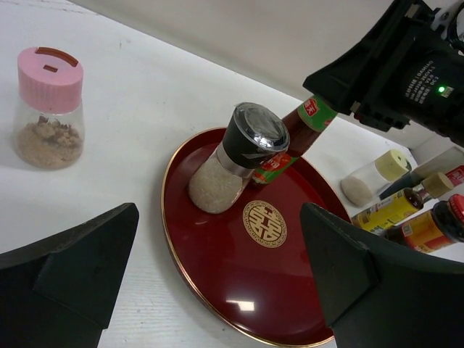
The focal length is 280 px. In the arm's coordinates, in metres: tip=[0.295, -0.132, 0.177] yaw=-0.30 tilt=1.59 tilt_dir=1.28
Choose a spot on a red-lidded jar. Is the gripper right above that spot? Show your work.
Red-lidded jar: pixel (437, 228)
Going straight down, the gripper lands at: (137, 299)
Offset right in the image ~ 0.390 m
Offset up in the image ~ 0.129 m
Image right, in the arm's axes = (cos(yaw), sin(yaw)) = (cos(-0.30), sin(-0.30)) = (0.955, -0.296)
Image up, in the arm's axes = (-sin(yaw), cos(yaw)) = (0.296, 0.955)
Move = offset right * image right + offset up * image up = 0.390 * (0.955, -0.296) + 0.129 * (0.296, 0.955) = (0.411, 0.008) m
Target = tip + move = (0.295, -0.132) + (0.411, 0.008) = (0.706, -0.124) m
Length of the move = sqrt(0.411**2 + 0.008**2) = 0.411 m
Lined up (within 0.02 m)? 0.411 >= 0.02, so no
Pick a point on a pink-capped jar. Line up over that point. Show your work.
Pink-capped jar: pixel (48, 119)
Going straight down, the gripper lands at: (137, 299)
Offset right in the image ~ -0.120 m
Offset up in the image ~ 0.114 m
Image right, in the arm's axes = (cos(yaw), sin(yaw)) = (cos(-0.30), sin(-0.30)) = (0.955, -0.296)
Image up, in the arm's axes = (-sin(yaw), cos(yaw)) = (0.296, 0.955)
Move = offset right * image right + offset up * image up = -0.120 * (0.955, -0.296) + 0.114 * (0.296, 0.955) = (-0.081, 0.144) m
Target = tip + move = (0.295, -0.132) + (-0.081, 0.144) = (0.214, 0.012) m
Length of the move = sqrt((-0.081)**2 + 0.144**2) = 0.165 m
Lined up already (within 0.02 m)? 0.165 >= 0.02, so no
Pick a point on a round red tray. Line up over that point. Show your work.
Round red tray: pixel (241, 257)
Going straight down, the gripper lands at: (137, 299)
Offset right in the image ~ 0.108 m
Offset up in the image ~ 0.063 m
Image right, in the arm's axes = (cos(yaw), sin(yaw)) = (cos(-0.30), sin(-0.30)) = (0.955, -0.296)
Image up, in the arm's axes = (-sin(yaw), cos(yaw)) = (0.296, 0.955)
Move = offset right * image right + offset up * image up = 0.108 * (0.955, -0.296) + 0.063 * (0.296, 0.955) = (0.122, 0.028) m
Target = tip + move = (0.295, -0.132) + (0.122, 0.028) = (0.417, -0.104) m
Length of the move = sqrt(0.122**2 + 0.028**2) = 0.125 m
Lined up already (within 0.02 m)? 0.125 >= 0.02, so no
